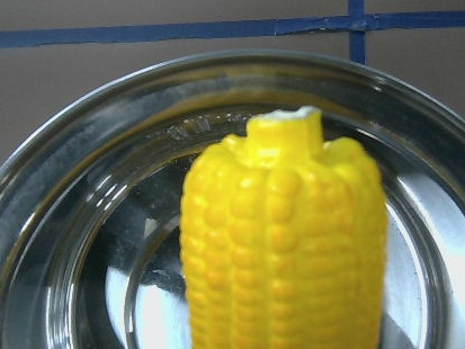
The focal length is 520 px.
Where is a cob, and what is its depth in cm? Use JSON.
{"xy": [283, 222], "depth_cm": 13.2}
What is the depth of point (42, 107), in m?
0.312
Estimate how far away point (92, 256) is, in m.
0.260
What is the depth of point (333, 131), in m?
0.215
